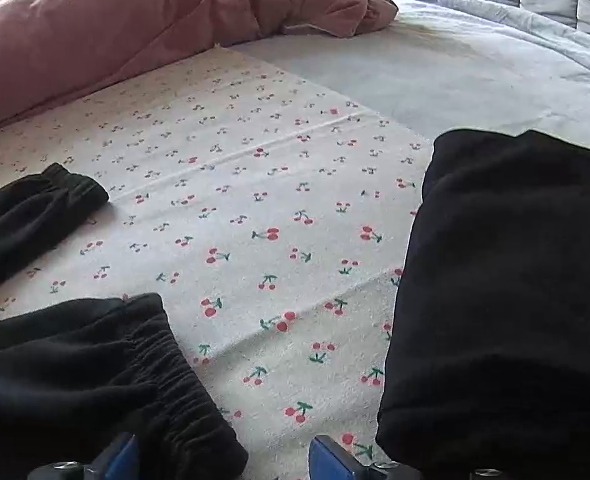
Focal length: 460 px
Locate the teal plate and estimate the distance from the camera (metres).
I can't tell, because I don't see any teal plate.
